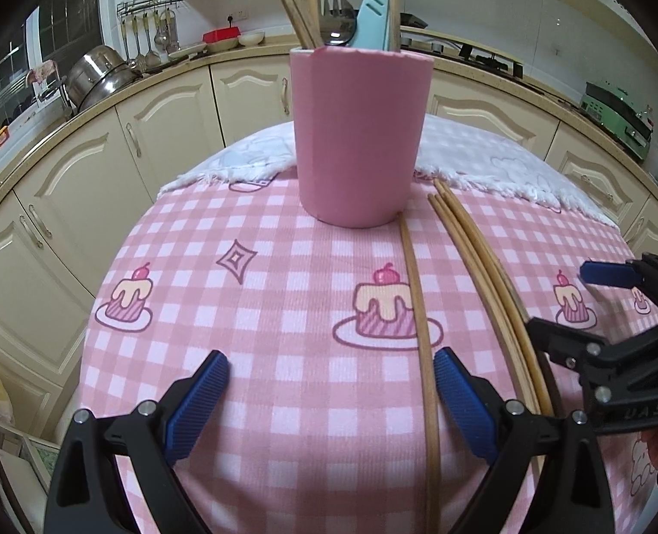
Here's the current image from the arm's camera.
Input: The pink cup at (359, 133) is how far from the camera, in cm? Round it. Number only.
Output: 12
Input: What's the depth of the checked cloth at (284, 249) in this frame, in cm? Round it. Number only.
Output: 16
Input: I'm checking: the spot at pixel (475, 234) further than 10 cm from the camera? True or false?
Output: True
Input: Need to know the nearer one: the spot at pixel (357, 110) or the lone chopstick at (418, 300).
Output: spot at pixel (357, 110)
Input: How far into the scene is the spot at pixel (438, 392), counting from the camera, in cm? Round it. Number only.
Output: 10
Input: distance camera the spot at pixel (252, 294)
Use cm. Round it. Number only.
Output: 14
